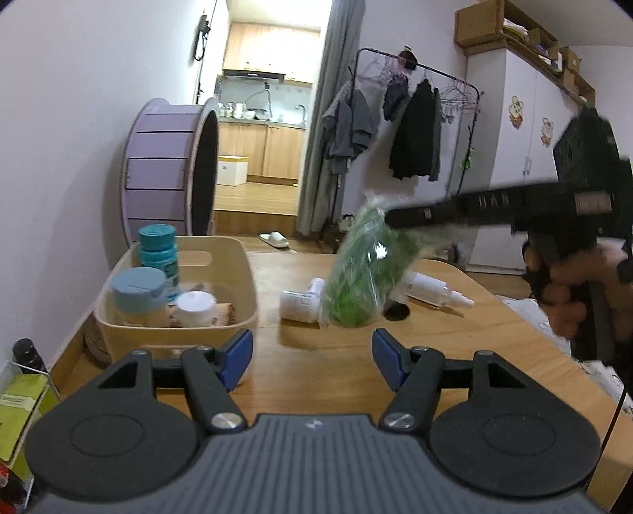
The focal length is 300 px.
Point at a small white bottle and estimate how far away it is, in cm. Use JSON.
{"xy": [425, 288], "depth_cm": 41.2}
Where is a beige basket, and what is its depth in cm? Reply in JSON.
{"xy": [216, 261], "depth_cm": 36.7}
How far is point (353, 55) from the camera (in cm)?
167.5
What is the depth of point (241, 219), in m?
2.149
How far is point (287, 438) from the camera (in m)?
0.052
